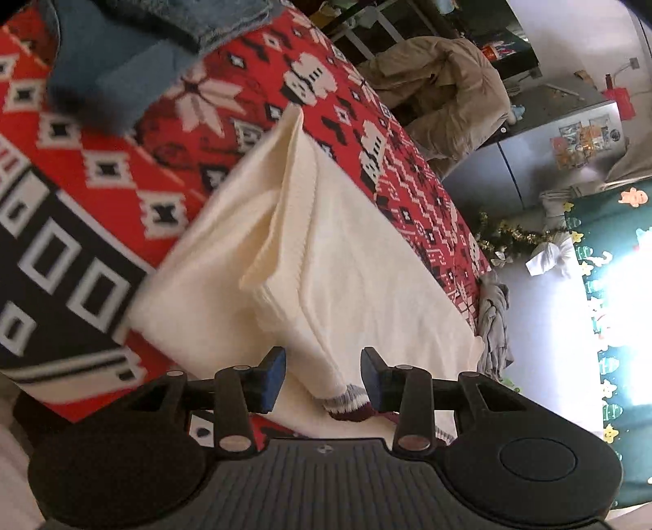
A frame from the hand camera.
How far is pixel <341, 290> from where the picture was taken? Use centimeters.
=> 20.8 cm
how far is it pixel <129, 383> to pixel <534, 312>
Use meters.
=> 1.590 m
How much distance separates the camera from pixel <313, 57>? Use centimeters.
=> 32.3 cm
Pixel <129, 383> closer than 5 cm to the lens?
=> No
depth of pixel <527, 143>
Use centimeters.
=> 121.3 cm
